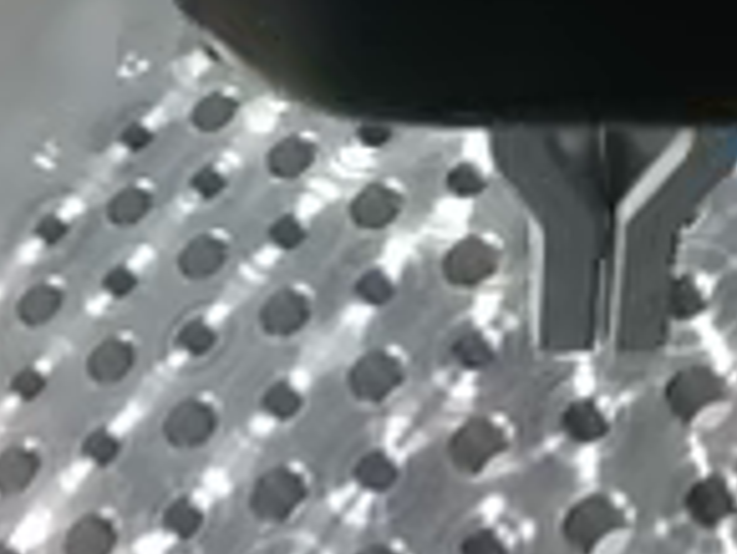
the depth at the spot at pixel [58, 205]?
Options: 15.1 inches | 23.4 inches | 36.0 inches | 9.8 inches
9.8 inches
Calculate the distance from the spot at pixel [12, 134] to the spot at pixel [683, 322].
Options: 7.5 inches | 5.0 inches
5.0 inches
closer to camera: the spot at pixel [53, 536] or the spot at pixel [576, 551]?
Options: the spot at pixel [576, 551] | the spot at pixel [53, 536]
the spot at pixel [576, 551]
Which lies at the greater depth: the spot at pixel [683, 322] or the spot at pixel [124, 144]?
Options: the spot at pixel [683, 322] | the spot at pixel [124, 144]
the spot at pixel [124, 144]
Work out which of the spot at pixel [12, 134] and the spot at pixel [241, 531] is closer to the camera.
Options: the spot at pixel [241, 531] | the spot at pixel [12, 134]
the spot at pixel [241, 531]
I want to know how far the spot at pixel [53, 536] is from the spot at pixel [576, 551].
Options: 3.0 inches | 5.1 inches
3.0 inches
